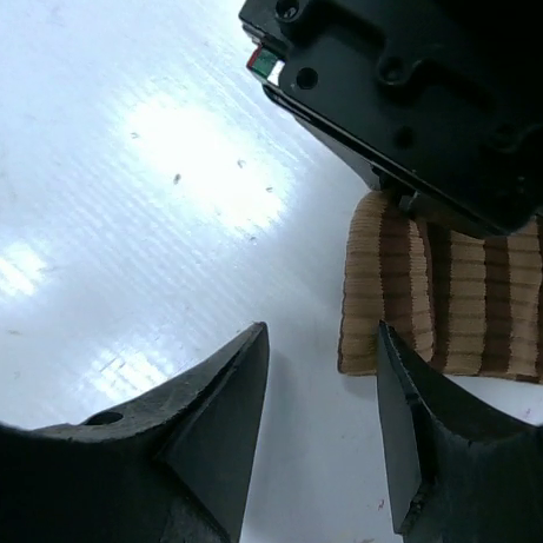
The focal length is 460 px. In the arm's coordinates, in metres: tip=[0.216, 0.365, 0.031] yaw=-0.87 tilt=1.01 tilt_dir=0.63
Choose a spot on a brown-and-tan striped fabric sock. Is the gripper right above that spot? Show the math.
Brown-and-tan striped fabric sock: at (528, 306)
Spot straight below the gripper: (316, 338)
Offset right in the picture ≈ 0.080 m
Offset up in the picture ≈ 0.012 m
Picture right, in the arm's axes = (cos(yaw), sin(yaw)) = (cos(-0.87), sin(-0.87)) = (0.645, -0.764)
Picture up, in the arm's axes = (-sin(yaw), cos(yaw)) = (0.764, 0.645)
Move = offset right × picture right + offset up × picture up = 0.080 × (0.645, -0.764) + 0.012 × (0.764, 0.645) = (0.061, -0.053) m
New position = tip + move = (0.216, 0.365) + (0.061, -0.053) = (0.277, 0.312) m
Length of the move = √(0.061² + (-0.053)²) = 0.081 m
Lined up (within 0.02 m)? 0.081 ≥ 0.02, so no
